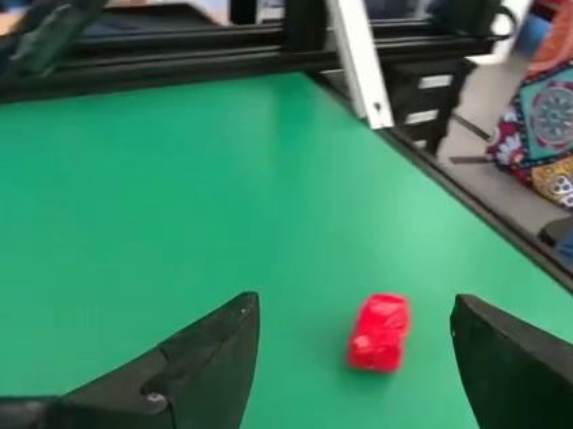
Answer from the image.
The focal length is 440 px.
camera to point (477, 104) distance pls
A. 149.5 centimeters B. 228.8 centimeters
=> B
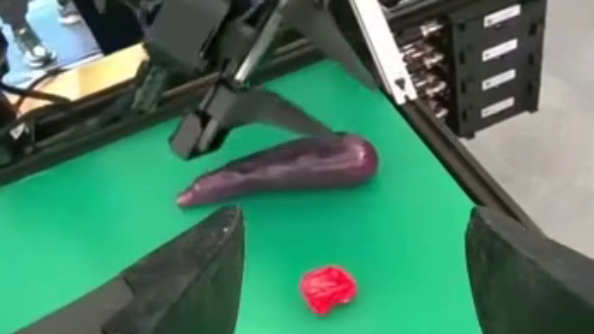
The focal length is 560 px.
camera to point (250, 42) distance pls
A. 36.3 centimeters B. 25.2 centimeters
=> A
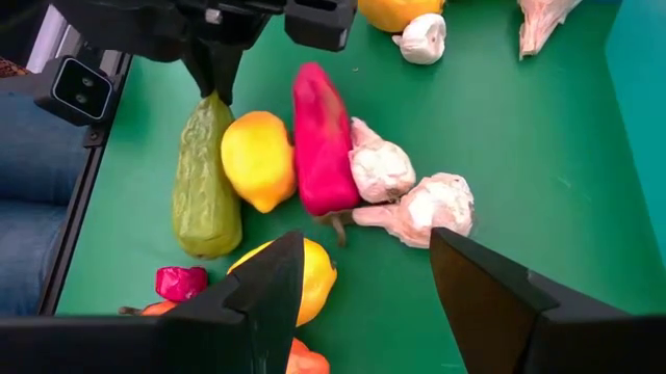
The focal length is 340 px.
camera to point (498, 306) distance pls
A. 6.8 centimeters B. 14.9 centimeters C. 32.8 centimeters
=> A
